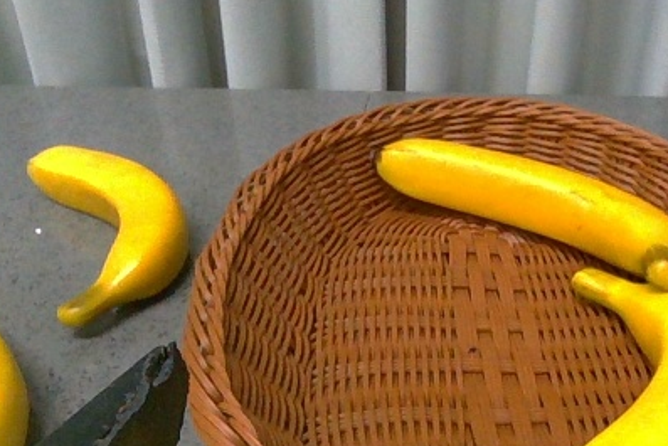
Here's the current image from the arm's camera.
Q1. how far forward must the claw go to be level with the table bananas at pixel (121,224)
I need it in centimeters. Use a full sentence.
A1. Along the gripper's pointing direction, the table bananas at pixel (121,224) lies ahead of the fingertips by 24.3 centimetres.

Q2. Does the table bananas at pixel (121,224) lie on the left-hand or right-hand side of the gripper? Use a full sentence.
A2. The table bananas at pixel (121,224) lies to the gripper's left.

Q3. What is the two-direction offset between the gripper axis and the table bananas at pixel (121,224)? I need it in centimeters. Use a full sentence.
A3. The sideways and vertical offset from the gripper's axis to the table bananas at pixel (121,224) is 15.5 centimetres to the left and 12.7 centimetres down.

